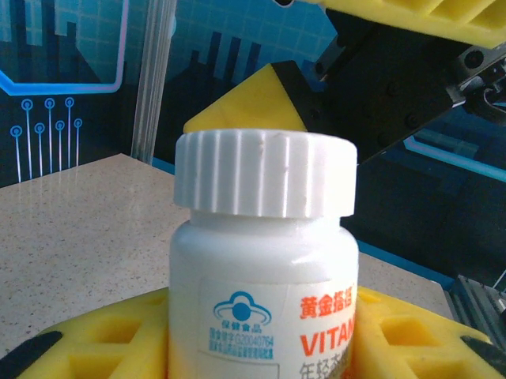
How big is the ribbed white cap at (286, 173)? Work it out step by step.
Real span ≈ 3.6 cm
Edge pixels: (175, 168), (355, 177)
Span in pixels = √((355 − 175)² + (177 − 168)²) = 180 px
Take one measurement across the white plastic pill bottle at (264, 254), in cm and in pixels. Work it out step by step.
Real span ≈ 3.9 cm
Edge pixels: (170, 254), (357, 254)
Span in pixels = 357 − 170 = 187 px
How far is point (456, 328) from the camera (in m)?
0.065
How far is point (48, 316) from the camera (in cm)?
30.0
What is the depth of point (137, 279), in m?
0.375
